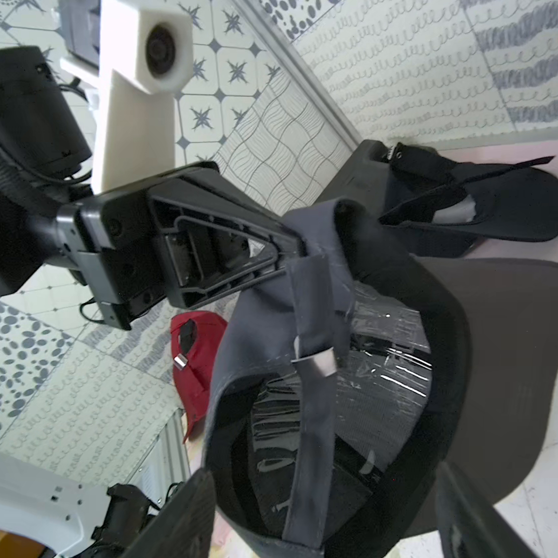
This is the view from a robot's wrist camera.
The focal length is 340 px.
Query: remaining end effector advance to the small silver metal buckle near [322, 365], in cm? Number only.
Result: 6.3
